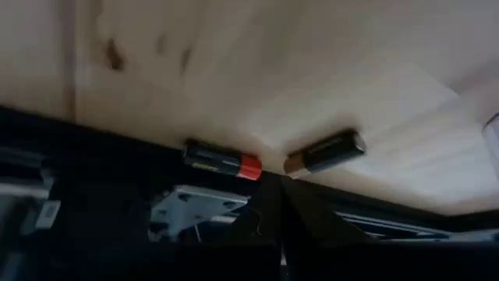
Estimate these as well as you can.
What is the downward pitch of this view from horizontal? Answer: 29 degrees
